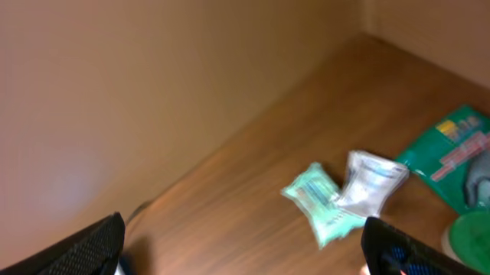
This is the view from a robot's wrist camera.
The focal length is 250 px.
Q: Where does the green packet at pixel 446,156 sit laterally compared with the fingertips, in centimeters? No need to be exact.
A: Right: 31 centimeters
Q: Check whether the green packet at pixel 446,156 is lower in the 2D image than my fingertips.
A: No
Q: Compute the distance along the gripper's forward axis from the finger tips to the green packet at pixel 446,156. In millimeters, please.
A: 259 millimeters
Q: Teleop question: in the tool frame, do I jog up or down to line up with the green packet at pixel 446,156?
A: Down
